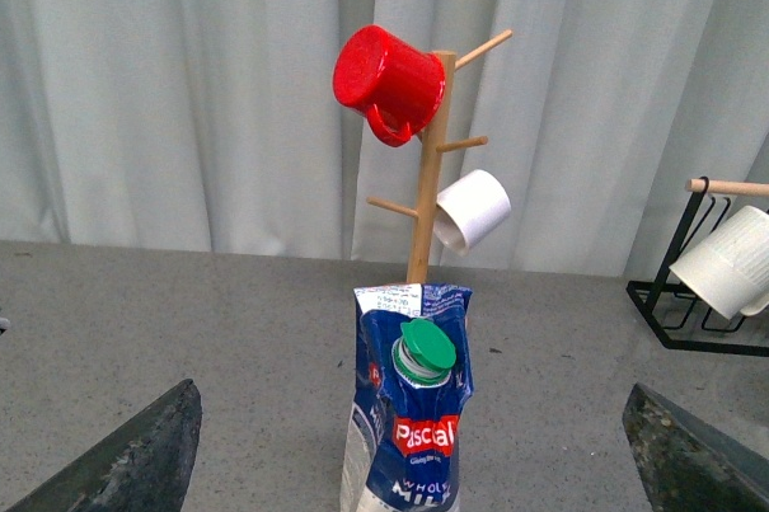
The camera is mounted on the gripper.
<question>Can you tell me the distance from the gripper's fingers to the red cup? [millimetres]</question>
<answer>360</answer>
